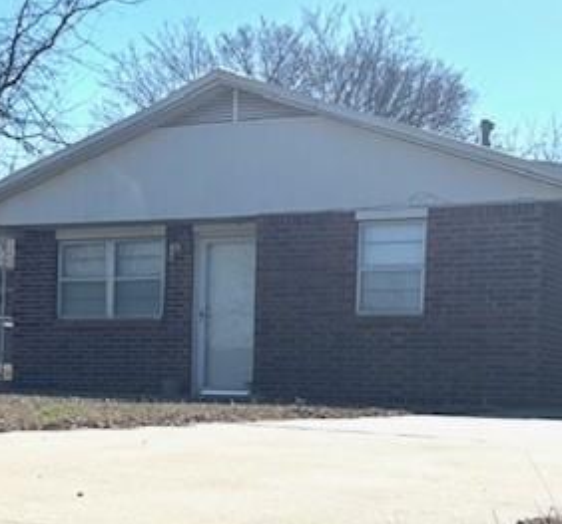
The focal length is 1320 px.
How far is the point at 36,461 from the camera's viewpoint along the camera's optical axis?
303 inches

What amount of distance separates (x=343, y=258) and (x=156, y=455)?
8968 millimetres

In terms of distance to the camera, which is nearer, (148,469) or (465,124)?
(148,469)

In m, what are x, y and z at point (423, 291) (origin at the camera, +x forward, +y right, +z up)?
(16.41, 1.76, -0.37)

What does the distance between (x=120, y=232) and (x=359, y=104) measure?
24.0 m

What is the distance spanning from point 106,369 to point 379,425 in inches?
335

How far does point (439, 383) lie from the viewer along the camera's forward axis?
53.2 feet

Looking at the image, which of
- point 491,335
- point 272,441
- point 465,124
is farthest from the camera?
point 465,124

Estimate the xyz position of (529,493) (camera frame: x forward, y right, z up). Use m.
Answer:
(6.68, 1.24, -1.15)

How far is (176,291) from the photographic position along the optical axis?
1848cm

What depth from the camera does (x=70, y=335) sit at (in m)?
19.4

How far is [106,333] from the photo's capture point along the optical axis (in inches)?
748

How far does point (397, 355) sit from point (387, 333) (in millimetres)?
297

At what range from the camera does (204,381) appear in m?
18.4

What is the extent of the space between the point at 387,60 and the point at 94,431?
33684mm

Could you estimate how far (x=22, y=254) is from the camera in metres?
20.1

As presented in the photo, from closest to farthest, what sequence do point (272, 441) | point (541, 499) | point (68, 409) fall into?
point (541, 499) < point (272, 441) < point (68, 409)

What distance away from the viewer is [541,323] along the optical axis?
15.6 m

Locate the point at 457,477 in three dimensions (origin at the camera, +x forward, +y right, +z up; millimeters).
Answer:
(7395, 976, -1185)

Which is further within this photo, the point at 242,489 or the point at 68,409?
the point at 68,409

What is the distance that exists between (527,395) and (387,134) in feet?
11.9

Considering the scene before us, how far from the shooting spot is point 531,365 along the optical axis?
15.6 m
